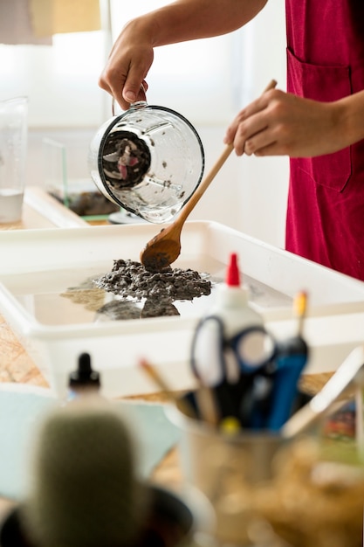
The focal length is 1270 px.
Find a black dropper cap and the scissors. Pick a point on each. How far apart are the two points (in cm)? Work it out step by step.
Black dropper cap: at (84, 374), depth ≈ 131.7 cm
Scissors: at (234, 366), depth ≈ 129.1 cm
Difference across the image ≈ 15.5 cm
Depth difference = 131.7 − 129.1 = 2.6 cm
Straight-line distance = √(difference across the image² + depth difference²) = √(15.5² + 2.6²) = 15.7 cm
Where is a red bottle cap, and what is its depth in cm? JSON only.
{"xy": [233, 272], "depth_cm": 140.5}
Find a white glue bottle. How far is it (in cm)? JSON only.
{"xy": [230, 326], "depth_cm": 136.8}
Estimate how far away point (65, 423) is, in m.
1.12
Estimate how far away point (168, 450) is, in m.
1.53
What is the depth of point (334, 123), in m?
2.04
